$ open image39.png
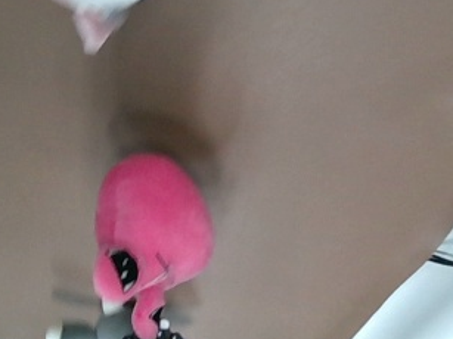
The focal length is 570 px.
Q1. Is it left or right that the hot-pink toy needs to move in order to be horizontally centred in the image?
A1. right

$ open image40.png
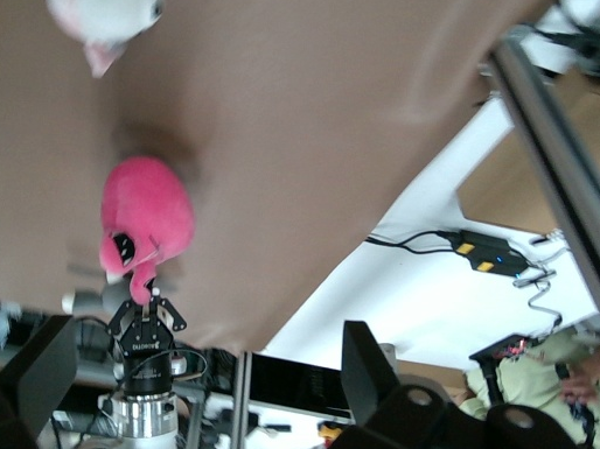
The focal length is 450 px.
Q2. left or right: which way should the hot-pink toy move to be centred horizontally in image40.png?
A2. right

